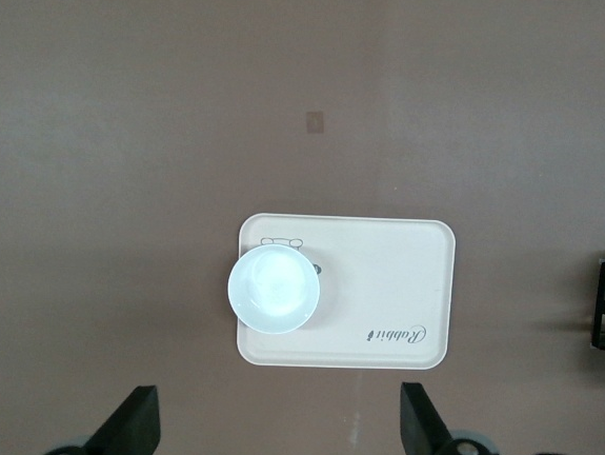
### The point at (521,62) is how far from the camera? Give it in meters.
0.564m.

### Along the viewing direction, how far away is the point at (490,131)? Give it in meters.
0.572m.

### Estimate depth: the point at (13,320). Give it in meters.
0.588m.

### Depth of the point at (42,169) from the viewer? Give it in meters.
0.571m.

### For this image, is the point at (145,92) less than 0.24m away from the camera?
No.

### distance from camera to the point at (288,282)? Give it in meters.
0.568m.

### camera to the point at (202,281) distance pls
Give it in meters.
0.586m.

